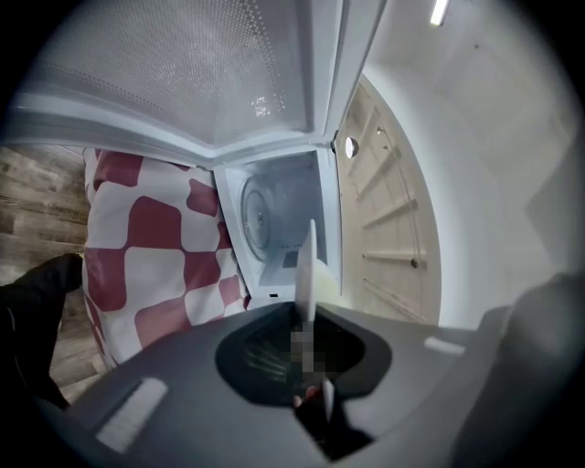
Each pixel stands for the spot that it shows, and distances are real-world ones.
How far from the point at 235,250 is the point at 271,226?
211mm

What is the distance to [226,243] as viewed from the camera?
0.31 metres

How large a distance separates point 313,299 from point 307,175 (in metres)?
0.47

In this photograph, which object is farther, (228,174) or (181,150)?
(228,174)

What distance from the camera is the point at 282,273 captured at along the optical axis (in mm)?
385

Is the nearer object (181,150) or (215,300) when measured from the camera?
(181,150)

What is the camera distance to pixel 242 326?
0.205 feet

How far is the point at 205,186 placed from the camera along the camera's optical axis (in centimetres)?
25.1

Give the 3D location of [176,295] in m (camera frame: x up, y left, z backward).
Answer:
(-0.093, 0.176, -0.160)

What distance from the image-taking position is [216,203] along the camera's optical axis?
28.4 cm

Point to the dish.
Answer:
[309, 266]

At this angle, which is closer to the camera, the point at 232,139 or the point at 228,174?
the point at 232,139

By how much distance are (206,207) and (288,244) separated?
36.2 centimetres

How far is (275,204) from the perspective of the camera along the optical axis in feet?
1.74

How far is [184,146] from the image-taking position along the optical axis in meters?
0.14

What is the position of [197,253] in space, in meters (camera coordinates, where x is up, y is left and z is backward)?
(-0.036, 0.175, -0.219)

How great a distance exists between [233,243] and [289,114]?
0.28m

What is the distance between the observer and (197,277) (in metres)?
0.21
